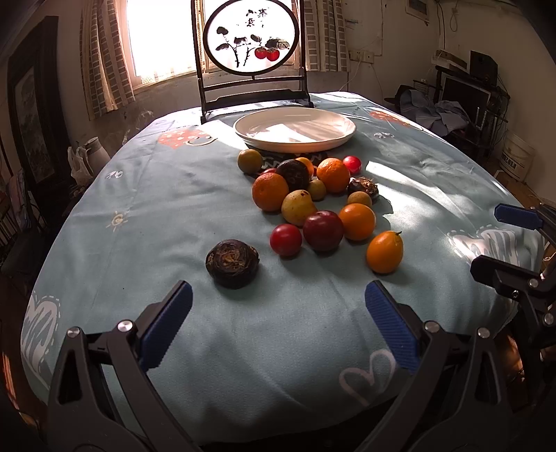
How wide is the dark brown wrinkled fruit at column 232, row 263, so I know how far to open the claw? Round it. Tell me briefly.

About 2in across.

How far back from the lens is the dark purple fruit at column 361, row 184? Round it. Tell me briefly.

I'd say 10in.

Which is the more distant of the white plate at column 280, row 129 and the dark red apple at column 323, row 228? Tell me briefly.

The white plate is the farther one.

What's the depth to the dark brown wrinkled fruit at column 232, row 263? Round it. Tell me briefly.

Roughly 7in.

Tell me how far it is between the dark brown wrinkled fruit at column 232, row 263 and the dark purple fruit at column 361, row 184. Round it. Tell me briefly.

7in or so.

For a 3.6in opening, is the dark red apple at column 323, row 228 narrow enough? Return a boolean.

True

